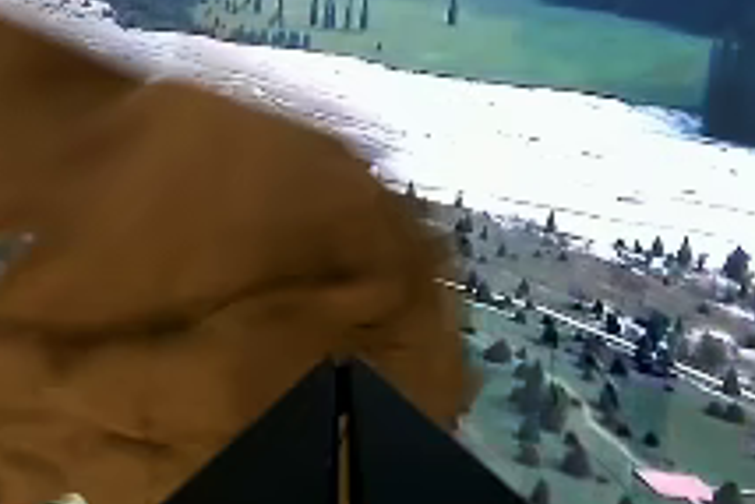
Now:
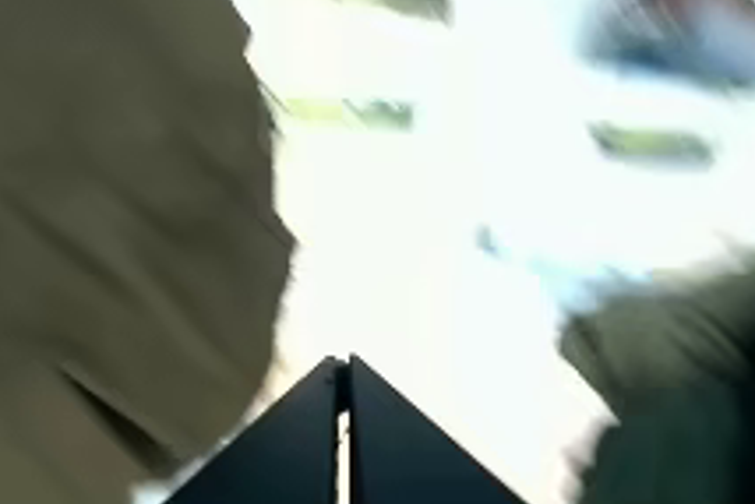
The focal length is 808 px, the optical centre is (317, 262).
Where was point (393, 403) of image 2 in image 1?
on the gripper
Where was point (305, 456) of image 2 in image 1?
on the gripper
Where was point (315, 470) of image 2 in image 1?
on the gripper
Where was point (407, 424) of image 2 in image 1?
on the gripper
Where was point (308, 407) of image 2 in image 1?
on the gripper
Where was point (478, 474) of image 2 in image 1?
on the gripper
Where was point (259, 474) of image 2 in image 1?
on the gripper
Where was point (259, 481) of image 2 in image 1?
on the gripper
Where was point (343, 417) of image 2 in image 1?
moved
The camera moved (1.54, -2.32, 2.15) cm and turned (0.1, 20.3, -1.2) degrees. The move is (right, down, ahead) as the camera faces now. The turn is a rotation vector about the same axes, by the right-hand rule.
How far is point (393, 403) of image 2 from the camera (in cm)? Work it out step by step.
Match in image 1: it moves with the camera, so can't triangulate
Depth ~ 13.8 cm
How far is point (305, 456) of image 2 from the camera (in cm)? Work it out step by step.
Match in image 1: it moves with the camera, so can't triangulate
Depth ~ 11.8 cm
